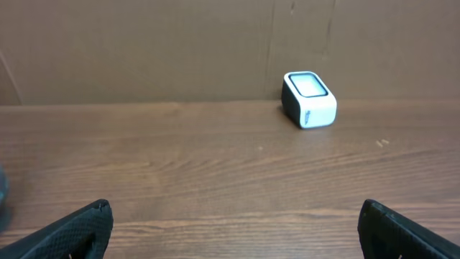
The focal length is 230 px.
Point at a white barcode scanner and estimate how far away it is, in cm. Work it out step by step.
Position in the image: (309, 101)
Edge pixels: (282, 101), (334, 97)
Apparent size = sqrt((334 - 282)**2 + (101 - 97)**2) = 52 px
True size ~ 11.4 cm
Depth = focal length * true size / apparent size = 230 * 11.4 / 52 = 50.4 cm
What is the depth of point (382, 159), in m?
0.418
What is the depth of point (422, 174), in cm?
38.5
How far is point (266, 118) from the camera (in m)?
0.550
